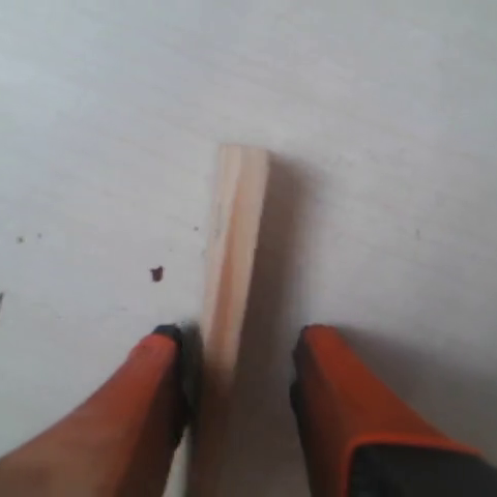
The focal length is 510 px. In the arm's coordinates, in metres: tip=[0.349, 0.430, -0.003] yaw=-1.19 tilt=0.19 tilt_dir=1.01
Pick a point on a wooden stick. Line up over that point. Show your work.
Wooden stick: at (243, 165)
Spot straight below the gripper: (243, 363)
Error right in the image ≈ 0.000 m
Error up in the image ≈ 0.048 m
Image right, in the arm's axes = (cos(yaw), sin(yaw)) = (cos(-1.19), sin(-1.19)) = (0.372, -0.928)
Image up, in the arm's axes = (-sin(yaw), cos(yaw)) = (0.928, 0.372)
Move = error right × image right + error up × image up = 0.000 × (0.372, -0.928) + 0.048 × (0.928, 0.372) = (0.045, 0.018) m
New position = tip + move = (0.349, 0.430) + (0.045, 0.018) = (0.394, 0.448) m
Length of the move = √(0.045² + 0.018²) = 0.048 m
Lined up before moving (within 0.02 m)? 0.048 ≥ 0.02, so no
